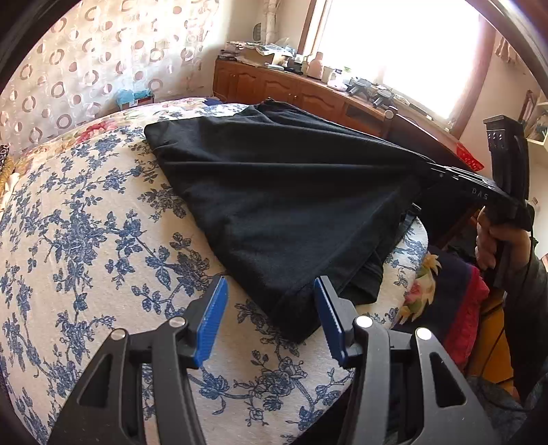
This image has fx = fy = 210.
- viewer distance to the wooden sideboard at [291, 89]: 1.256 m
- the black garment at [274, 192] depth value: 0.184 m
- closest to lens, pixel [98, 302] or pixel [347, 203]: pixel [98, 302]
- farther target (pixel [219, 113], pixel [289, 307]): pixel [219, 113]
